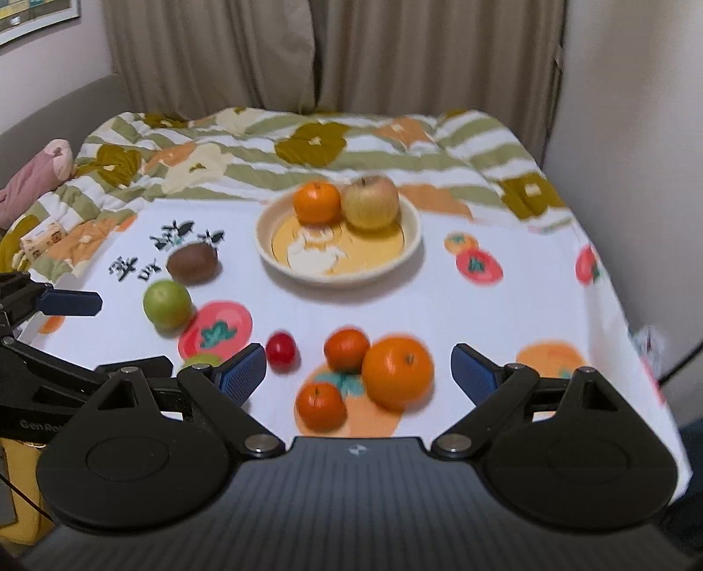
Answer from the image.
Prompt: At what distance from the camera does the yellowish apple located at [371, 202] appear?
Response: 369 millimeters

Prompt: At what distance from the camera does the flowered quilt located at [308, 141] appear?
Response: 1028 millimeters

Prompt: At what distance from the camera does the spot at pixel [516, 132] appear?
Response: 1276 millimeters

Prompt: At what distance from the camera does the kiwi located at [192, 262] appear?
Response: 337 millimeters

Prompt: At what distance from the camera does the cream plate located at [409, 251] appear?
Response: 337 millimeters

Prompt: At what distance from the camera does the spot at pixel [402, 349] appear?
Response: 241 millimeters

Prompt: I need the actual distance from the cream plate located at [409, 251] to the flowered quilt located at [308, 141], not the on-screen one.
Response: 831 millimeters

